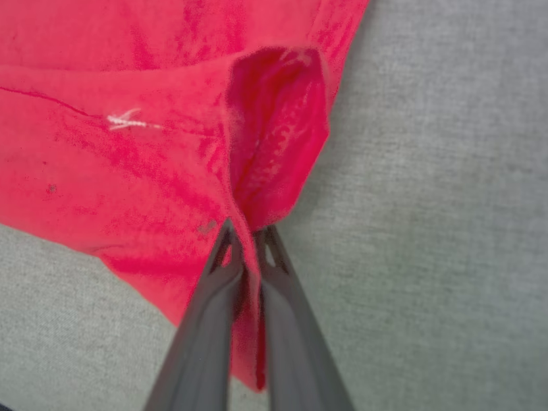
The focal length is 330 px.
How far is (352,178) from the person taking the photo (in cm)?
12.0

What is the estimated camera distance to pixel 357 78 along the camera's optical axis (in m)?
0.122

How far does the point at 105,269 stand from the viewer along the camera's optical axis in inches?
5.35

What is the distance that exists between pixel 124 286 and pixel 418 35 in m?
0.153

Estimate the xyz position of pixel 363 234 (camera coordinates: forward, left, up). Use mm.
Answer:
(119, -32, -10)

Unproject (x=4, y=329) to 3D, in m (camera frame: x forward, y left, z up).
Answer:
(0.146, 0.135, -0.063)

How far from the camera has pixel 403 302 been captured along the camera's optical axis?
4.58 inches

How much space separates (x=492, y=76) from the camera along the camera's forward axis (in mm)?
116

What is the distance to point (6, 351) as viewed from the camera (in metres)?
0.147

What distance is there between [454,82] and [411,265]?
66 millimetres

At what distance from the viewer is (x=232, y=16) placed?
12.9 centimetres

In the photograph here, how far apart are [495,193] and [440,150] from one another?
23 mm

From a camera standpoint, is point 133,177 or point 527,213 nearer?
point 527,213

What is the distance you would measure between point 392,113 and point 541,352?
3.69 inches

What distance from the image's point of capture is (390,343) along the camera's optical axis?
4.59 inches

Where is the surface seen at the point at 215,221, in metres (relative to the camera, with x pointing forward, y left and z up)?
(0.121, 0.022, -0.006)

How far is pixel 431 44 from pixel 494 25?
0.87 inches

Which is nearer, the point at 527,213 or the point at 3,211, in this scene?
the point at 527,213

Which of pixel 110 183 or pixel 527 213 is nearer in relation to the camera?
pixel 527 213

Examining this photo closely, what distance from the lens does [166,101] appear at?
0.126 m
